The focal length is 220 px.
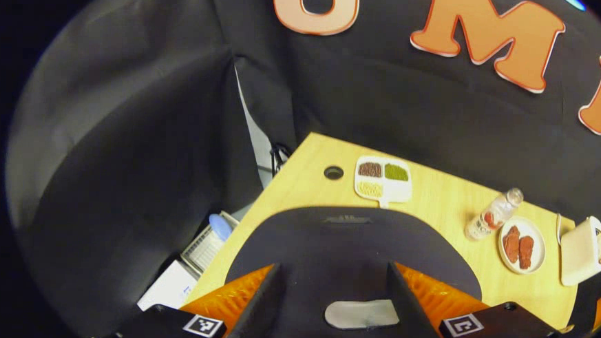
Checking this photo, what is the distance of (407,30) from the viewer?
36.7 centimetres

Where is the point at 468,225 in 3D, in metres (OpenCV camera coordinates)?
(0.389, 0.150, 0.388)

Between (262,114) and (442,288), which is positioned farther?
(262,114)

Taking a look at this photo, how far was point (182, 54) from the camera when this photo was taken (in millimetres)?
568

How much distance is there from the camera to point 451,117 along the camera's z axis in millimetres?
450

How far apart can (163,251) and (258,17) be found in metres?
1.176

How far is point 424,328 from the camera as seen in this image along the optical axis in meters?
0.058

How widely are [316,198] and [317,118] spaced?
378 mm

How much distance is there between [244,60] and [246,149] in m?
0.544

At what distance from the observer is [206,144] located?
34.78 inches

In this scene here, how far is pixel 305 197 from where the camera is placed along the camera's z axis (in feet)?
1.805

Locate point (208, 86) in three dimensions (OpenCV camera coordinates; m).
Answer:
(-0.359, -0.355, 0.737)

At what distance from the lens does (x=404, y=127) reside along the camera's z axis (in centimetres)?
56.4

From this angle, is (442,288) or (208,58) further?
(208,58)

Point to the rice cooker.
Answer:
[352,257]

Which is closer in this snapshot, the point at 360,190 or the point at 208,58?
the point at 360,190

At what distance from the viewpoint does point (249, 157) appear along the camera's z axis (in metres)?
1.244

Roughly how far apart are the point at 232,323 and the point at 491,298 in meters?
0.544
